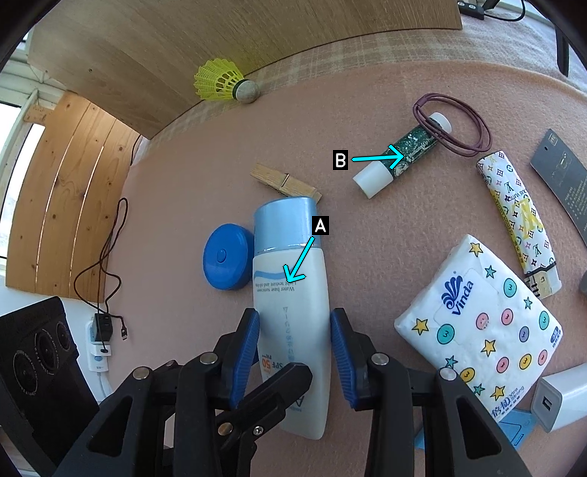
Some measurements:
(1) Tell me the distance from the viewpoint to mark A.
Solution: 11.4 centimeters.
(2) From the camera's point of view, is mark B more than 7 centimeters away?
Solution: Yes.
